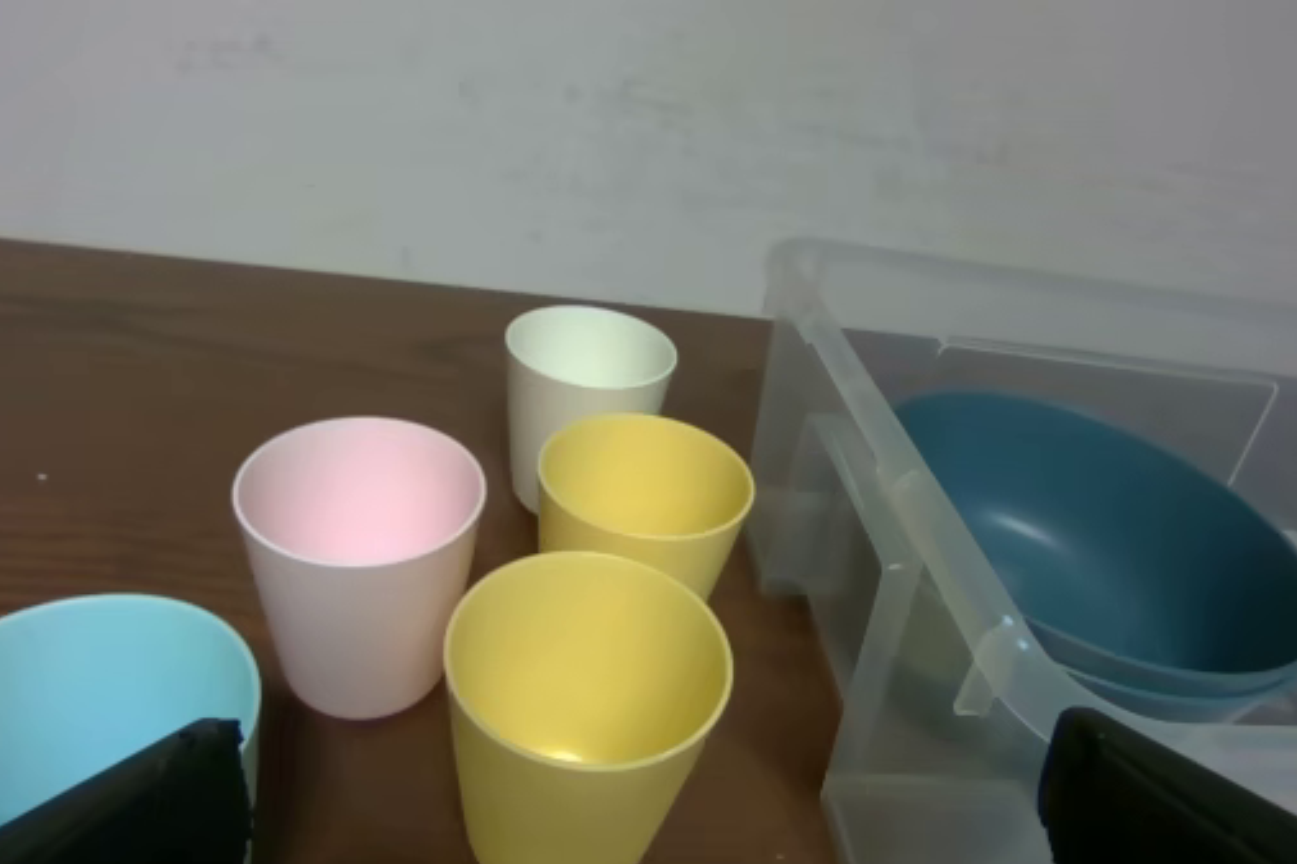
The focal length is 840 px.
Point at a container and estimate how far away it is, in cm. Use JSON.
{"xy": [1280, 393], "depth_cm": 42.4}
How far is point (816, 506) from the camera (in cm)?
33.8
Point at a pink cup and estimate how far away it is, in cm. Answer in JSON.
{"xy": [357, 490], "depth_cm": 29.4}
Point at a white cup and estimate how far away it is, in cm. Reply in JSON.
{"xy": [590, 357], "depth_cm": 39.0}
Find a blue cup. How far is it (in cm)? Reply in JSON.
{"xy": [78, 678], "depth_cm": 20.8}
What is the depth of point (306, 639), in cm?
25.6
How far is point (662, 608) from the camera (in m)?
0.247
